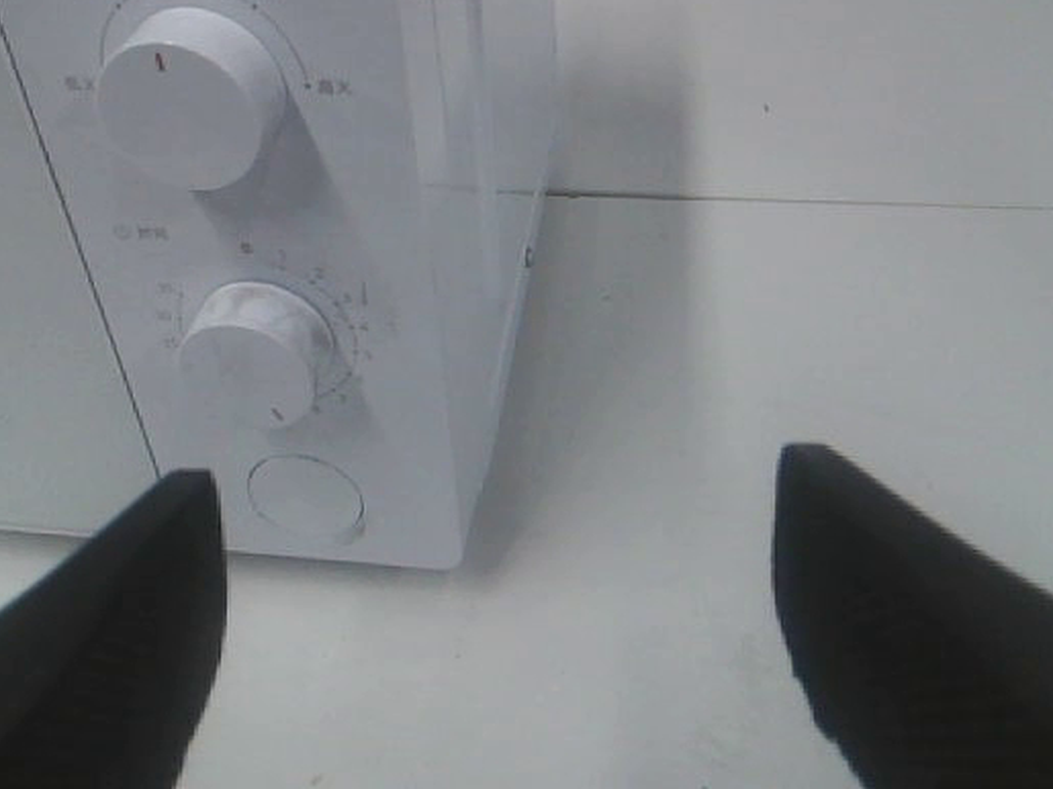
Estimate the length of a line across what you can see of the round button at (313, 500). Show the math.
Actual size ≈ 3.6 cm
Edge pixels: (248, 479), (362, 517)
Size in pixels = √((362 - 248)² + (517 - 479)²) = 120 px
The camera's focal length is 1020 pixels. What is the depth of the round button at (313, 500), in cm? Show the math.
Distance from the camera = focal length × actual size / size in pixels = 1020 × 3.6 / 120 = 30.6 cm
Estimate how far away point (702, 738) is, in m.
0.279
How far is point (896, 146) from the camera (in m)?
0.547
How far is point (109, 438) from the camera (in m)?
0.303
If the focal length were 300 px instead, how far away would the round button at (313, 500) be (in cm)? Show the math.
Distance from the camera = focal length × actual size / size in pixels = 300 × 3.6 / 120 = 9.0 cm
